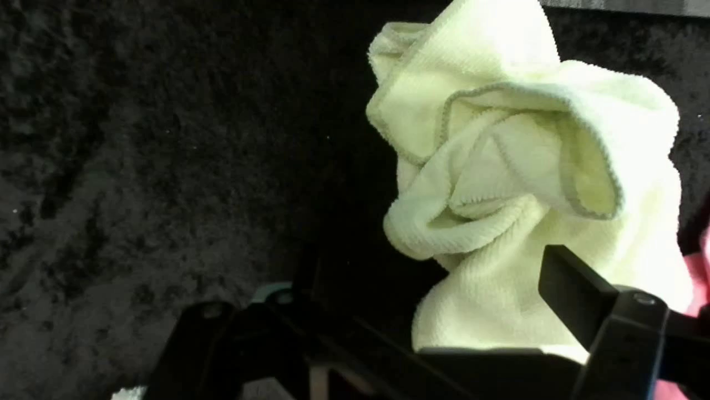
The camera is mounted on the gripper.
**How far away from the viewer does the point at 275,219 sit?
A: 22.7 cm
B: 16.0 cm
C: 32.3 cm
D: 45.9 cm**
A

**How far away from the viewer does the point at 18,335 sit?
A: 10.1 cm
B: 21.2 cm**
B

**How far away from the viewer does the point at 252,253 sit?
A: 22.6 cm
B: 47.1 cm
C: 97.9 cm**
A

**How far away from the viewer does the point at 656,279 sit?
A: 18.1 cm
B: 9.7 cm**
A

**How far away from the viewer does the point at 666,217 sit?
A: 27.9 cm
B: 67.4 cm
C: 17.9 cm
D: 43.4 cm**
C

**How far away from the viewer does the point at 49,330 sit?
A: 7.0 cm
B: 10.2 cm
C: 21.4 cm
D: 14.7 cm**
C

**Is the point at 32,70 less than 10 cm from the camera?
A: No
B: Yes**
A

